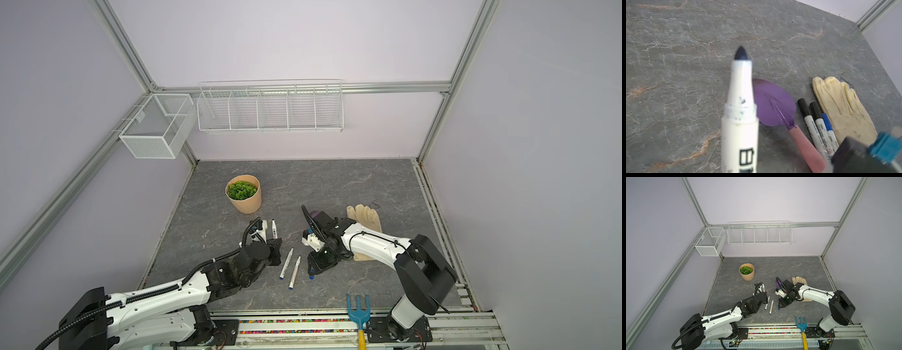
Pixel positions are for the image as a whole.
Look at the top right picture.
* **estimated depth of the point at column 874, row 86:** 55.7 cm
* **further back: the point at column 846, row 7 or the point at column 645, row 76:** the point at column 846, row 7
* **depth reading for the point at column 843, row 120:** 38.7 cm
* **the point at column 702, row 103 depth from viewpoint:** 25.6 cm
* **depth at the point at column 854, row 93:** 45.1 cm
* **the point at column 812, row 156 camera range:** 27.2 cm
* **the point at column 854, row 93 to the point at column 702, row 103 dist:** 34.9 cm
